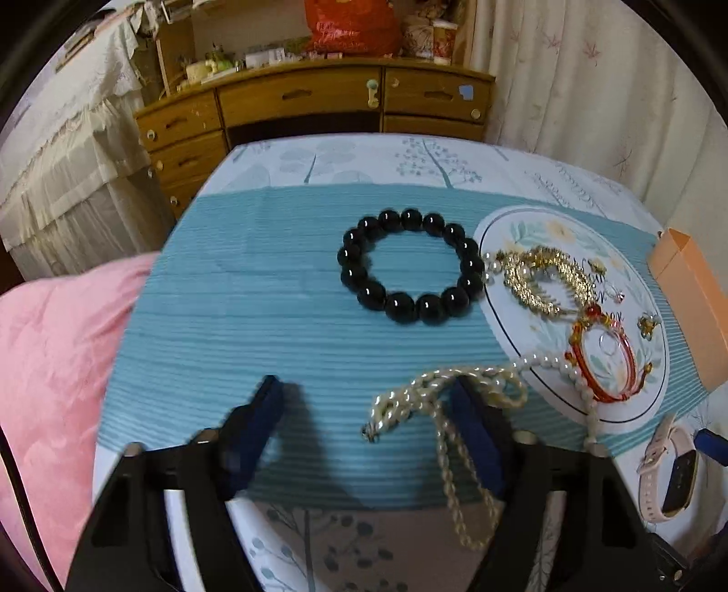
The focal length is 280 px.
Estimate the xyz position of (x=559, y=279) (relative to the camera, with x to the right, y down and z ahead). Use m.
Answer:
(0.139, -0.021, 0.161)

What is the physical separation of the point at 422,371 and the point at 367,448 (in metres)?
0.044

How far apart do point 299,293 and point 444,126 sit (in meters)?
0.848

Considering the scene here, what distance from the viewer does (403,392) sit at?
0.118m

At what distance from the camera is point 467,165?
0.831 feet

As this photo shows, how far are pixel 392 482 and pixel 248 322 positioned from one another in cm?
10.8

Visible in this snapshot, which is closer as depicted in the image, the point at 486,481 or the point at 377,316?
the point at 486,481

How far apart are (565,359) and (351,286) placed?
0.425 ft

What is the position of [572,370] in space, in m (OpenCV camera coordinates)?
(0.117, 0.035, 0.121)

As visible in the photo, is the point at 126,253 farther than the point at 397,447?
Yes

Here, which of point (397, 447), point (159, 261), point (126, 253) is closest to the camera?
point (397, 447)

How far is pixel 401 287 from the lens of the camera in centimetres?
15.7

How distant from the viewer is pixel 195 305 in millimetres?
151

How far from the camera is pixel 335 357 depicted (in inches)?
5.21

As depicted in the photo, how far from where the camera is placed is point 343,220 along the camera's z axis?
0.192 metres

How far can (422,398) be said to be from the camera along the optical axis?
0.385 ft

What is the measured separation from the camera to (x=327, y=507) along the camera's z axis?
0.092 m

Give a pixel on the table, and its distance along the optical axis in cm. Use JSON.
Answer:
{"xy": [273, 319], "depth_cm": 14.5}

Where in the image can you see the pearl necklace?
(419,395)
